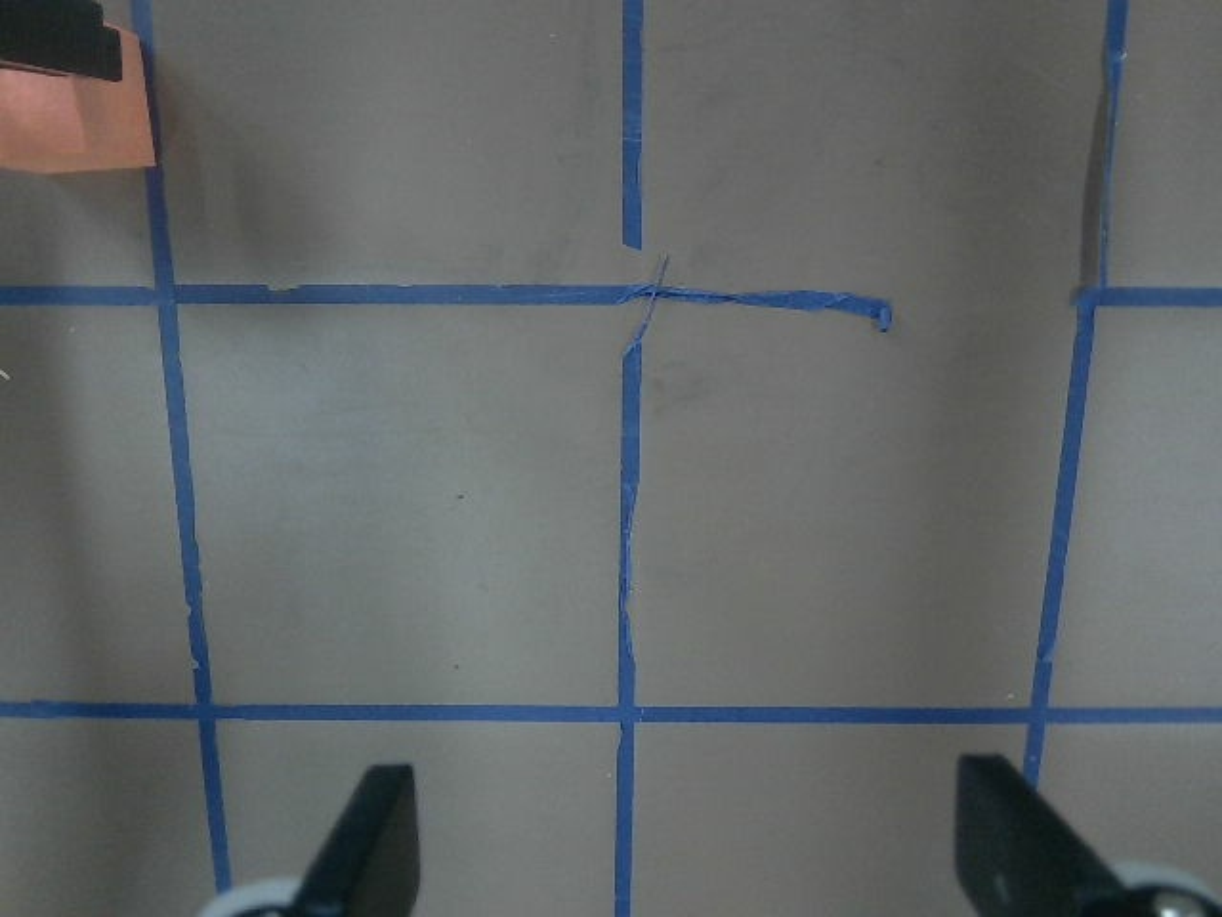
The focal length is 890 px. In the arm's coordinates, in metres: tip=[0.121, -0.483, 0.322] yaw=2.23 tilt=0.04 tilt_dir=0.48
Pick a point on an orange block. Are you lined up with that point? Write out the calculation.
Orange block: at (62, 123)
Spot straight below the gripper: (642, 473)
Error right in the picture: about -0.263 m
Error up in the picture: about 0.178 m
Picture right, in the arm's axes = (cos(yaw), sin(yaw)) = (cos(2.23), sin(2.23)) = (-0.612, 0.790)
Picture up, in the arm's axes = (-sin(yaw), cos(yaw)) = (-0.790, -0.612)
Move = error right * picture right + error up * picture up = -0.263 * (-0.612, 0.790) + 0.178 * (-0.790, -0.612) = (0.020, -0.317) m
Target = tip + move = (0.121, -0.483) + (0.020, -0.317) = (0.141, -0.800) m
Length of the move = sqrt(0.020^2 + (-0.317)^2) = 0.318 m
Lined up (within 0.02 m)? 0.318 >= 0.02, so no
